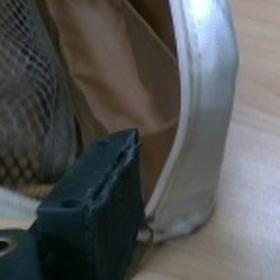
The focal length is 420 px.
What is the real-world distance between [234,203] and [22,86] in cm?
9.7

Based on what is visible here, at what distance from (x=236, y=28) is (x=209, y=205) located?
12.0 cm

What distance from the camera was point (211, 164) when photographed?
143 millimetres

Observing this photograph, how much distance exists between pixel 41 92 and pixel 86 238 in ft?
0.363

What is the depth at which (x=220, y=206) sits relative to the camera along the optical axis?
0.182m

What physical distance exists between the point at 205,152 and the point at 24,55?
8.8 centimetres

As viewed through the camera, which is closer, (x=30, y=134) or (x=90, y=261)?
(x=90, y=261)

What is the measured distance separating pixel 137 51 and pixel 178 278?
121 mm

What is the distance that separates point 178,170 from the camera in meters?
0.136

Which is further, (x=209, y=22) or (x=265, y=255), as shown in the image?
(x=265, y=255)

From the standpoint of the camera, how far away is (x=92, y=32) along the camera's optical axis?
0.828 ft

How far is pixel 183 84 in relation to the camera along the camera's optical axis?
4.55 inches

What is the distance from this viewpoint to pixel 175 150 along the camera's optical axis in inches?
5.09

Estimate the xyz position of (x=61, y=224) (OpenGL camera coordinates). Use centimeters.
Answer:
(-1.2, -1.3, -6.9)

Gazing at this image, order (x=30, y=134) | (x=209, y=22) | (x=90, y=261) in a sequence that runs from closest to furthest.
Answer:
(x=90, y=261)
(x=209, y=22)
(x=30, y=134)

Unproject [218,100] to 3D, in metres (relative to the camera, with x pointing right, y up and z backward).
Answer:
(0.023, 0.012, -0.121)

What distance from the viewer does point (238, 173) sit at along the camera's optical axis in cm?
18.9

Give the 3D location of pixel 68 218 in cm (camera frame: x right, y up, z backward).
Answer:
(-1.0, -1.2, -6.9)

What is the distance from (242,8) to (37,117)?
14.8 centimetres

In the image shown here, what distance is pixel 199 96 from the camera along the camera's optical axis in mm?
117

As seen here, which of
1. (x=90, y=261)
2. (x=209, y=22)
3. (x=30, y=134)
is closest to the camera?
(x=90, y=261)

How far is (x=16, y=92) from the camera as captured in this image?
0.551ft

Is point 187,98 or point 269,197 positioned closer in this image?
point 187,98
